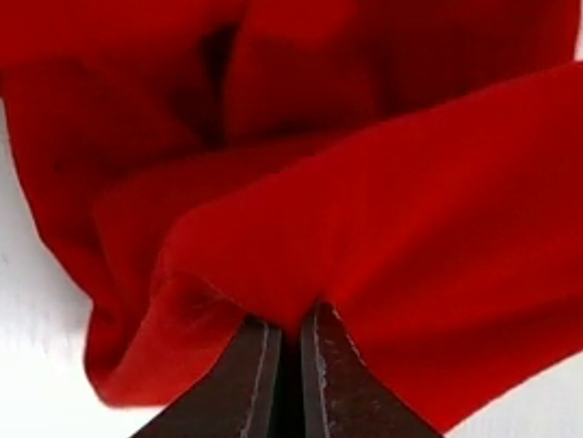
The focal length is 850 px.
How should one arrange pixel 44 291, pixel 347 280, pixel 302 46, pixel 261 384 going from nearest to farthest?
pixel 261 384 → pixel 347 280 → pixel 302 46 → pixel 44 291

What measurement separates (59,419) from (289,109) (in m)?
0.124

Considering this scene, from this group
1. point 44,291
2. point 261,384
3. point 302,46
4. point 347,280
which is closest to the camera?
point 261,384

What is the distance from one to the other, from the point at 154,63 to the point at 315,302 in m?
0.119

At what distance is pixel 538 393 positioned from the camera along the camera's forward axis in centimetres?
33.5

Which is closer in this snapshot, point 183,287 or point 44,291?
point 183,287

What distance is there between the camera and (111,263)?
0.230 metres

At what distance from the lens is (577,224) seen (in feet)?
0.507

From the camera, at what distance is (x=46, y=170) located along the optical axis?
0.249 m

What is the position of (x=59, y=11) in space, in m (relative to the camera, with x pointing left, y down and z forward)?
(0.060, -0.054, 0.222)

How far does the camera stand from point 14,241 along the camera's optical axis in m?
0.260

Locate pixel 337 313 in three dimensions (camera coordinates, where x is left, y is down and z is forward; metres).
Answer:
(-0.007, 0.015, 0.134)

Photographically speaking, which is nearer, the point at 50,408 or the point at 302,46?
the point at 302,46

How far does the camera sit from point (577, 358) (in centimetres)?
33.9

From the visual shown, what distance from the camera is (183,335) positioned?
0.148 m

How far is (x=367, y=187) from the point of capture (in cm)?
14.4

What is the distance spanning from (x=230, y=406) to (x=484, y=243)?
0.070m

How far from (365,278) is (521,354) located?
3.8 cm

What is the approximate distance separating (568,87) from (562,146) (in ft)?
0.039

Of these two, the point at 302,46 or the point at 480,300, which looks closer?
the point at 480,300

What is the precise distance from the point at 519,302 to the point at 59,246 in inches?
5.84

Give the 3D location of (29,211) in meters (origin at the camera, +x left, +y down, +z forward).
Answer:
(0.080, -0.002, 0.260)

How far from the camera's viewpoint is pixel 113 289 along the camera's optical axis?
0.252 m
